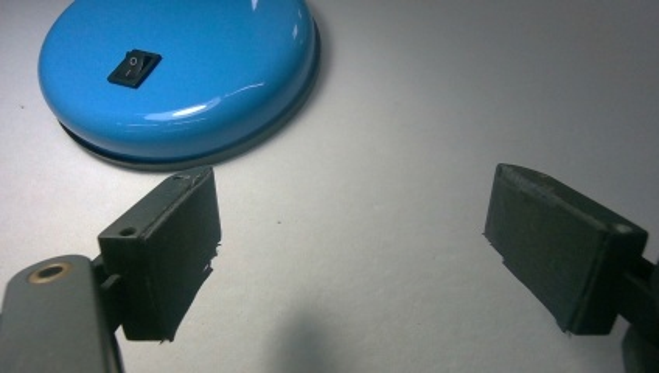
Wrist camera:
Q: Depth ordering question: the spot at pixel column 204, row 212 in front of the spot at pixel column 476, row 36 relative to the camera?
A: Yes
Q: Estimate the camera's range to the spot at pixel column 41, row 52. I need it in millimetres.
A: 161
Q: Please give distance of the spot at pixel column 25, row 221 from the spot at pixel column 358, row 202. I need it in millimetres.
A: 141
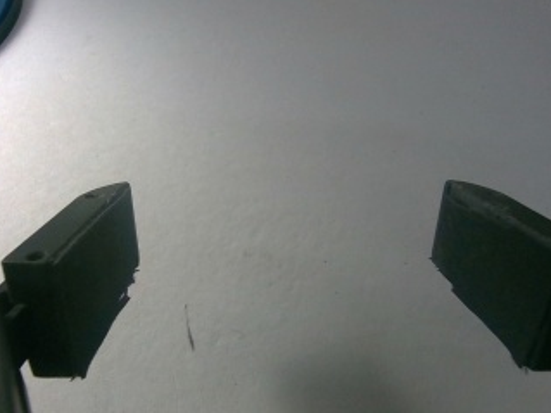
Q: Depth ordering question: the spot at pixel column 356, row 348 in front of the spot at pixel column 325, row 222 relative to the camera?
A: Yes
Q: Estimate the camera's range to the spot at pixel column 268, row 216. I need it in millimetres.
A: 142
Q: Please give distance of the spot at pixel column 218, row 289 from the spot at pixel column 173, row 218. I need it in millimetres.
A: 33
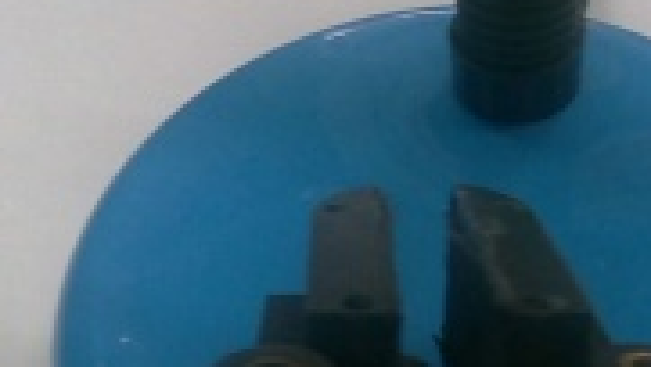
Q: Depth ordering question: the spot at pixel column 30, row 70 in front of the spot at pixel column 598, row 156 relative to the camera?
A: No
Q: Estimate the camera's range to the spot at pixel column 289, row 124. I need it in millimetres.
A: 151
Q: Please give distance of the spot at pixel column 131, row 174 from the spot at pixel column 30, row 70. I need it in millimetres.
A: 85
